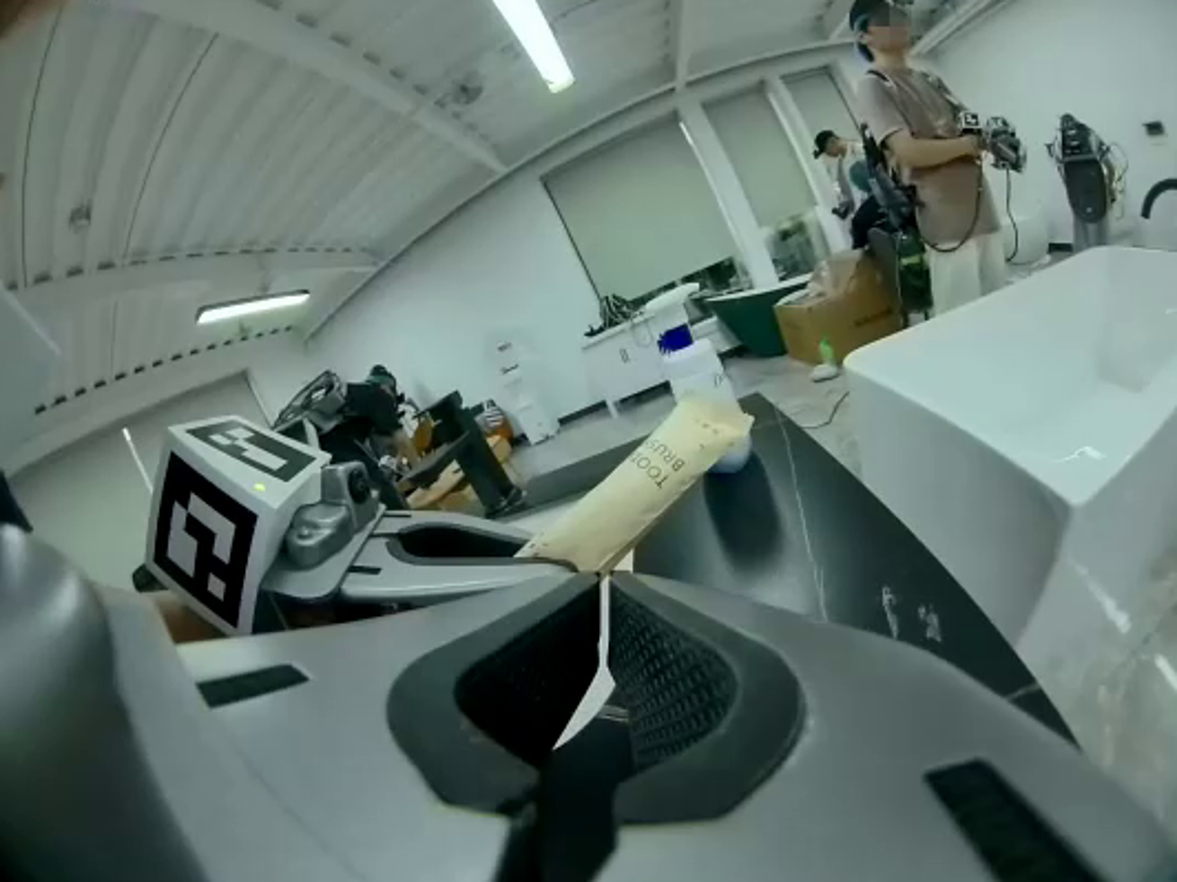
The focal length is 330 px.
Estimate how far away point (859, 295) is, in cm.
185.7
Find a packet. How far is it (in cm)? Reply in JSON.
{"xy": [647, 474], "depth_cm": 16.7}
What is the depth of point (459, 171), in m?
2.752
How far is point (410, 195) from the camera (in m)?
2.703
